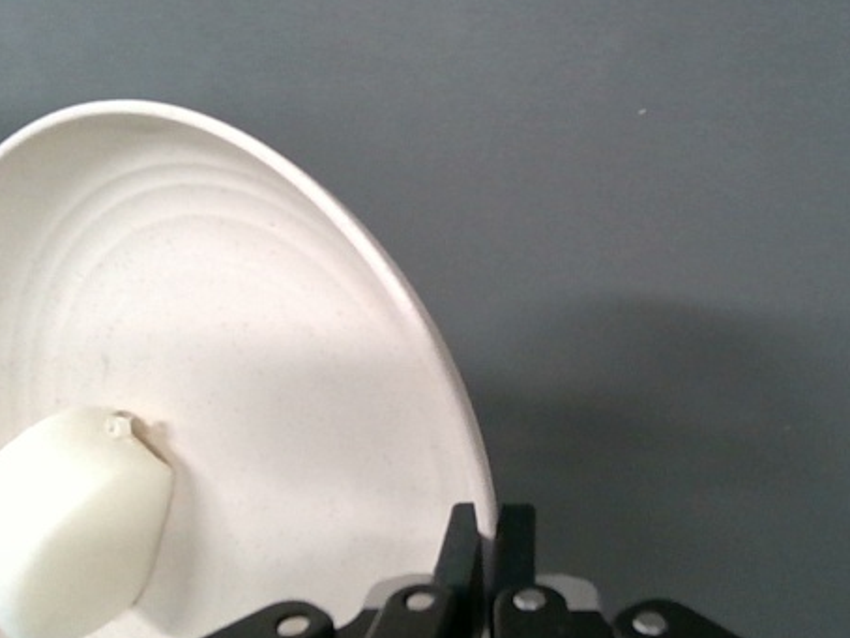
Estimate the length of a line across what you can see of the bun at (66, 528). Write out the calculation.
Physical size: about 5.2 cm
Endpoints: (2, 448), (129, 607)
Size in pixels = sqrt((129 - 2)^2 + (607 - 448)^2) = 203 px
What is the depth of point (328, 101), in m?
0.37
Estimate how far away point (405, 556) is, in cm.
16.5
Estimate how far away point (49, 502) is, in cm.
16.8
